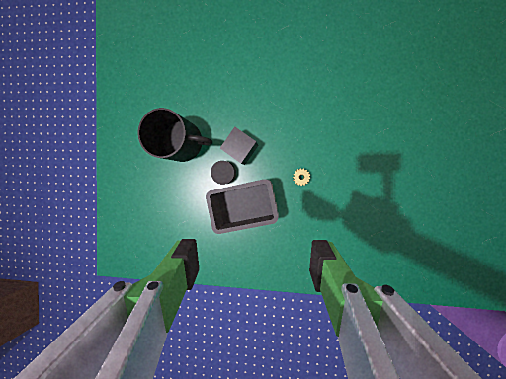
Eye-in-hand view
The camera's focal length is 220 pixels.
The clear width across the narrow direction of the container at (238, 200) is 0.066 metres.
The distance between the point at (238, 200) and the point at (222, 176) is 0.060 metres.
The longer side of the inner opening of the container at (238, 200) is 0.107 metres.
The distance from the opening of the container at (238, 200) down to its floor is 0.055 metres.
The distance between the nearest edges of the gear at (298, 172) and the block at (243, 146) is 0.091 metres.
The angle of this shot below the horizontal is 83 degrees.
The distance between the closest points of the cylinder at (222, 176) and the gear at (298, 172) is 0.116 metres.
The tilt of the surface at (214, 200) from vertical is 3 degrees.
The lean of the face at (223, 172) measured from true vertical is 90 degrees.
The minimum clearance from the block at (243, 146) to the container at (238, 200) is 0.037 metres.
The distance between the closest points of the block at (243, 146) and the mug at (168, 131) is 0.019 metres.
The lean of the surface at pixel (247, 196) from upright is 90 degrees.
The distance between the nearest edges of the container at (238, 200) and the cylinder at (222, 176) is 0.007 metres.
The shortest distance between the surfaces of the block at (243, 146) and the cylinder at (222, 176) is 0.013 metres.
